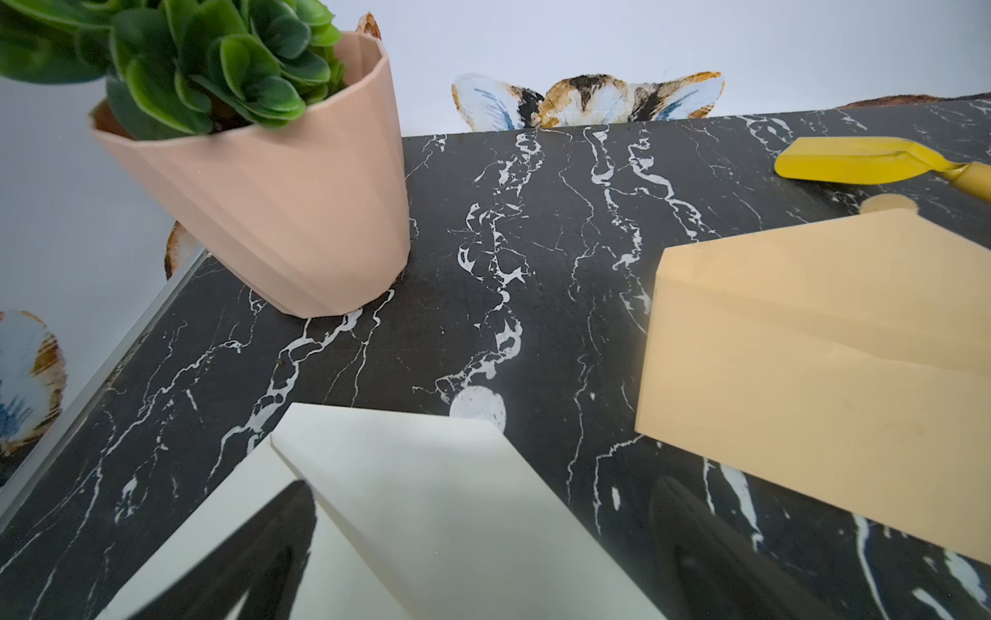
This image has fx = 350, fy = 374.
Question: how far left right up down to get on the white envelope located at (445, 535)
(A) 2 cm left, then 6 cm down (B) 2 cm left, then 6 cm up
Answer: A

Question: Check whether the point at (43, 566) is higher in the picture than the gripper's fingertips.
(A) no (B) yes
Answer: A

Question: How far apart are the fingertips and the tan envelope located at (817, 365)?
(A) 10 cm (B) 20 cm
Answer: B

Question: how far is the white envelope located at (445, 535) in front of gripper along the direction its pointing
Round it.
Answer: 3 cm.

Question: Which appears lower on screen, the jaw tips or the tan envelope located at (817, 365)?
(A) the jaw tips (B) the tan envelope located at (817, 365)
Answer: A

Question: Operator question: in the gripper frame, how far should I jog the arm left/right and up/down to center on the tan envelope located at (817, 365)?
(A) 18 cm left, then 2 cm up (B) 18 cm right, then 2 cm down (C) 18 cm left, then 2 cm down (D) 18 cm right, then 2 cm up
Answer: B

